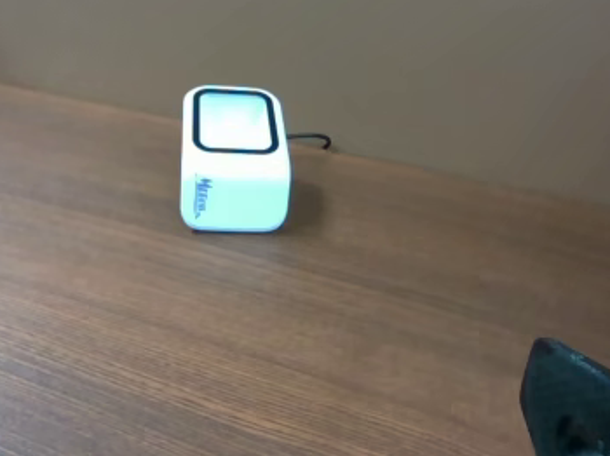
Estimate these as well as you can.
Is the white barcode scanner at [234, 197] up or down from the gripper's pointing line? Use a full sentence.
For pointing at the white barcode scanner at [234, 197], the required vertical shift in gripper coordinates is down.
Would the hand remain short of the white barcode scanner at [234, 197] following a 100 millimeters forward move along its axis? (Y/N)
Y
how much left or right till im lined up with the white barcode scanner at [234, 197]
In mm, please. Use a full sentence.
Relative to the jaws, the side-to-side position of the white barcode scanner at [234, 197] is 16 millimeters to the left.
